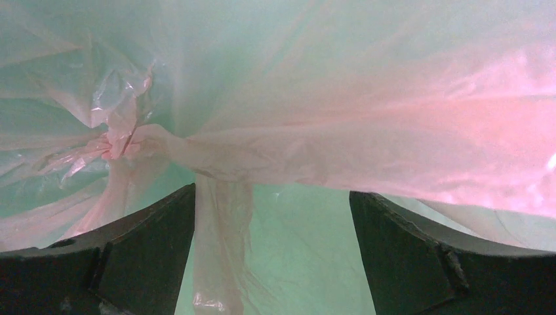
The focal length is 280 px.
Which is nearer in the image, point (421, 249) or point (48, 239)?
point (421, 249)

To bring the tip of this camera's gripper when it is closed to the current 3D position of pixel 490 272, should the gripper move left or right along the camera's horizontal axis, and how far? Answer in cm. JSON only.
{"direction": "right", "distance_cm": 4.1}

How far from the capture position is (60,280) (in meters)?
0.055

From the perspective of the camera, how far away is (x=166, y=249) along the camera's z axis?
0.106 m

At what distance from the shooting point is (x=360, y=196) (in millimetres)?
130

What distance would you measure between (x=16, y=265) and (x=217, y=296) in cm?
11.1

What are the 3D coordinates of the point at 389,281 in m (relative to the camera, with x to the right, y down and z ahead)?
(0.040, 0.043, 0.099)

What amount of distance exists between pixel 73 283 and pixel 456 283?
0.268 feet

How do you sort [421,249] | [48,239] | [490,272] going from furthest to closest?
1. [48,239]
2. [421,249]
3. [490,272]

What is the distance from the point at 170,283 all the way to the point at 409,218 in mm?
92

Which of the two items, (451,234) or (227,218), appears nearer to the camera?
(451,234)

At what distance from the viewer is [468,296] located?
5.9 centimetres

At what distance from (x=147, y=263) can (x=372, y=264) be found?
86 mm

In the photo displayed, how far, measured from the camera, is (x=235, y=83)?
0.469ft

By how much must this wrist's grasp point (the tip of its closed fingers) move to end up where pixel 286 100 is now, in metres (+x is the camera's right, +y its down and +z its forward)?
(0.007, -0.046, -0.006)

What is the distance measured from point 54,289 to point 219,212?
9.0 centimetres

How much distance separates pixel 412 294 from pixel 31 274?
0.091m

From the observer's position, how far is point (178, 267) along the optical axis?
118 millimetres

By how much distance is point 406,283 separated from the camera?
8.6cm

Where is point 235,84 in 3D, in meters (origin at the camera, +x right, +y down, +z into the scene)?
(-0.021, -0.037, 0.143)

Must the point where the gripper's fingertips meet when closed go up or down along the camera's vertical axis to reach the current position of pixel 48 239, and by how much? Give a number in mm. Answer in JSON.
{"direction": "down", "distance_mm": 21}

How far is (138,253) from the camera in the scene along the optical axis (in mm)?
85

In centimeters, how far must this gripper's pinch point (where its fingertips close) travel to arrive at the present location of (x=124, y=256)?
8.3

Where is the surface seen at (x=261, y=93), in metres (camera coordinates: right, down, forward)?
(-0.008, -0.033, 0.143)

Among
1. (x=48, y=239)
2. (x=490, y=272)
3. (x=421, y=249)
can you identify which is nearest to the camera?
(x=490, y=272)

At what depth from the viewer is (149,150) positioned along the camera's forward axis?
0.137 meters

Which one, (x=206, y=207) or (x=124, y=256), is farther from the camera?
(x=206, y=207)
